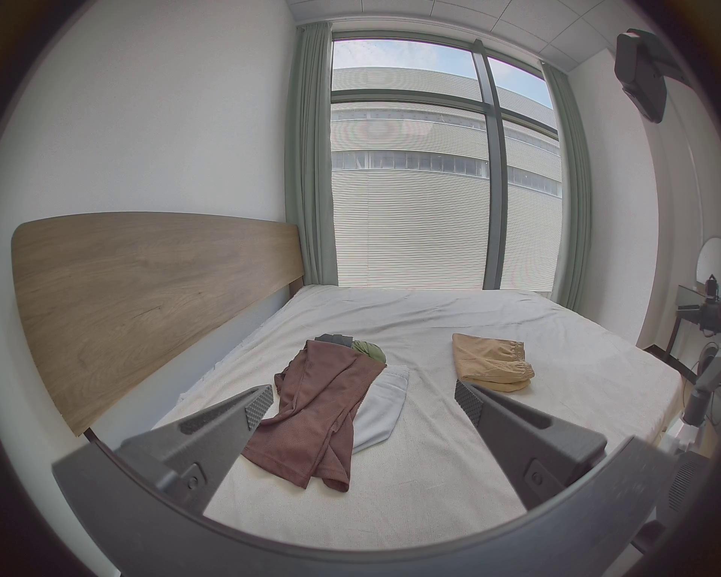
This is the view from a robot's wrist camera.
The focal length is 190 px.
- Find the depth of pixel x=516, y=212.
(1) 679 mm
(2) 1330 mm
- (2)
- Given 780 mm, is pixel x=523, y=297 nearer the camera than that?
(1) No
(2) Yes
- (1)
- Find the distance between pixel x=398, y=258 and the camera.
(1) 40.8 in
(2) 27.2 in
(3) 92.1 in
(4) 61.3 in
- (4)
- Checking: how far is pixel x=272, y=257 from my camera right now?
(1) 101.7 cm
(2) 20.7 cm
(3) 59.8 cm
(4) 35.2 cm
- (1)
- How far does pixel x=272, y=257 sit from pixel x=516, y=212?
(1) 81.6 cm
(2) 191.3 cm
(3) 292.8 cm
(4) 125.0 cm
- (2)
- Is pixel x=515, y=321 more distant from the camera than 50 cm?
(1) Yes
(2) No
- (1)
